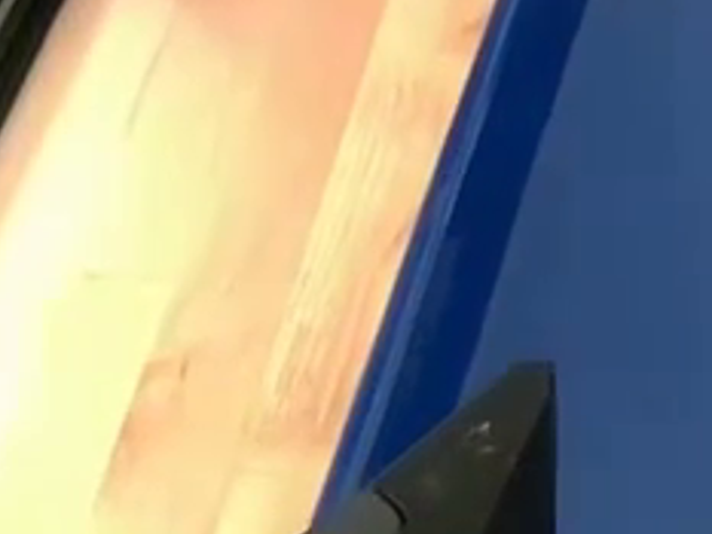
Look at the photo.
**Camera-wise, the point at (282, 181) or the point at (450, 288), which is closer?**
point at (450, 288)

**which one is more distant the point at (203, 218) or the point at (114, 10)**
point at (114, 10)

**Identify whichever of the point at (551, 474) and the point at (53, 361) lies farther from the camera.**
point at (53, 361)

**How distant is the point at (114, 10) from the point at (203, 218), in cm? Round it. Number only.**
12

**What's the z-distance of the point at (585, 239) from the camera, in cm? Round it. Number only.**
28

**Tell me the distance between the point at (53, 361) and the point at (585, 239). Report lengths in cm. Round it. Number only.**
19

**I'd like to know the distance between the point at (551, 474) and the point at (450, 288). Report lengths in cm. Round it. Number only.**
19

